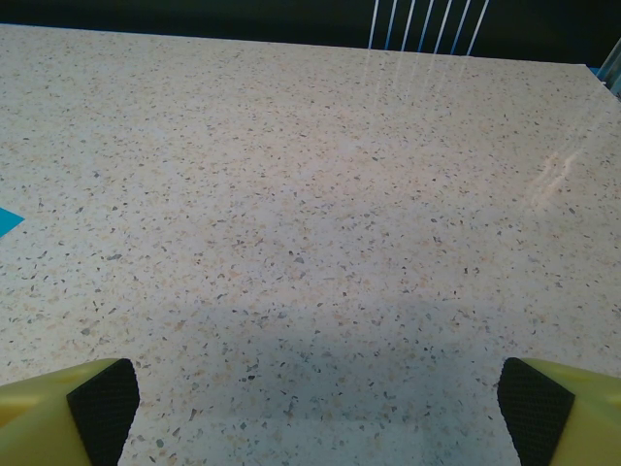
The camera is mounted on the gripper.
Prompt: Distance of the blue paper at pixel 10,220 from the gripper fingertips? Give it in cm. Digits only.
Response: 22.1

